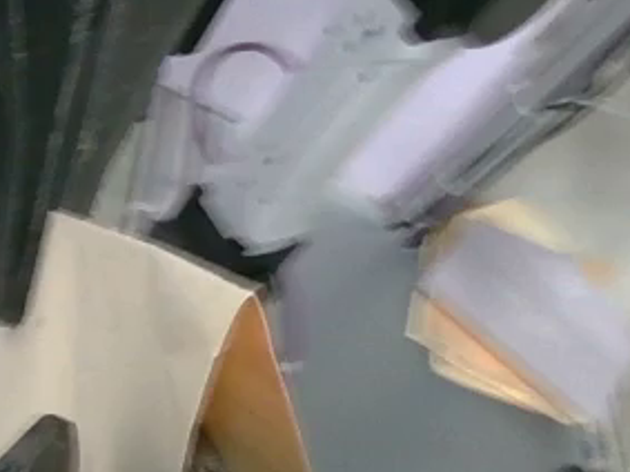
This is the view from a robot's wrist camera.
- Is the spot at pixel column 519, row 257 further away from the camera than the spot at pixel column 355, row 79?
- yes
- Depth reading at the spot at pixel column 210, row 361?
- It's 128mm away.
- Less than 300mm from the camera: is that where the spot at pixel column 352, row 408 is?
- no
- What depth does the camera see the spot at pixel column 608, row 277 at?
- Roughly 1358mm from the viewpoint.
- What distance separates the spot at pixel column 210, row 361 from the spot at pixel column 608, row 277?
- ~1294mm
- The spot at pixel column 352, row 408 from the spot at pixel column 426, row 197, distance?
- Roughly 277mm.
